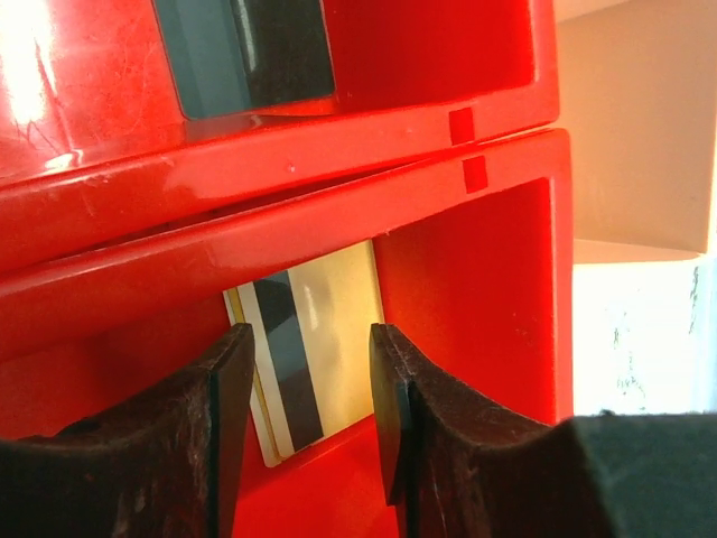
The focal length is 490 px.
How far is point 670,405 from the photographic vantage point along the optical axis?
0.384m

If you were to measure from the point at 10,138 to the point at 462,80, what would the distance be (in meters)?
0.113

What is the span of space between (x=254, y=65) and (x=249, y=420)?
11.5 cm

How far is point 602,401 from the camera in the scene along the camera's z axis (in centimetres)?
31.8

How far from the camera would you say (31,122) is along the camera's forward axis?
116 mm

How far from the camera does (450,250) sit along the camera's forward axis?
14.6cm

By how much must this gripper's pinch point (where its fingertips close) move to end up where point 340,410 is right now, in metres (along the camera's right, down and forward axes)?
(0.007, 0.034, 0.035)

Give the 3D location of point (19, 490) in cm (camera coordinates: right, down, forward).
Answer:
(-3.0, 2.0, 4.1)

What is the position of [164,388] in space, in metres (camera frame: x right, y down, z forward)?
(-0.038, 0.023, 0.092)

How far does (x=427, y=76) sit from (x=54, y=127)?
0.322ft

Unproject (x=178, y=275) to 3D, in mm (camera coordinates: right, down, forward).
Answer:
(-30, 1, 79)

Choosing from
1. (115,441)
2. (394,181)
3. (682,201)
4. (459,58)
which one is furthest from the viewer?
(682,201)

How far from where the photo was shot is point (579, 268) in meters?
0.162

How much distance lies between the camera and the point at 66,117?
120 millimetres

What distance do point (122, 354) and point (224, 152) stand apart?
0.279 feet

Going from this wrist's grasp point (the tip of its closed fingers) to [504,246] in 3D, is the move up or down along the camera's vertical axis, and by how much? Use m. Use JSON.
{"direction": "up", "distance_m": 0.025}

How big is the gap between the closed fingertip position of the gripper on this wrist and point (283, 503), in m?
0.069

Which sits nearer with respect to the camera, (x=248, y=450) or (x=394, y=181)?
(x=394, y=181)

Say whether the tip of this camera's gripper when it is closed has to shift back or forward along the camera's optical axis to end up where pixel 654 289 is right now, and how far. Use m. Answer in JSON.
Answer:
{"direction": "forward", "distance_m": 0.192}

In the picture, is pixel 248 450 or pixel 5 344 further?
pixel 248 450

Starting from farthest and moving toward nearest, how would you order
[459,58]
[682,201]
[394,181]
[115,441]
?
[682,201] → [459,58] → [394,181] → [115,441]

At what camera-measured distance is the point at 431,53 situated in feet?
0.424

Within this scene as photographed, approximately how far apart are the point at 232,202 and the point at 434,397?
0.049 metres

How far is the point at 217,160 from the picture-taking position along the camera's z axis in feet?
0.258

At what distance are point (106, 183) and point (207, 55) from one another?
0.083 meters

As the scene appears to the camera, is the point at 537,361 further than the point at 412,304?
No

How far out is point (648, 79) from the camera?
15.4 centimetres
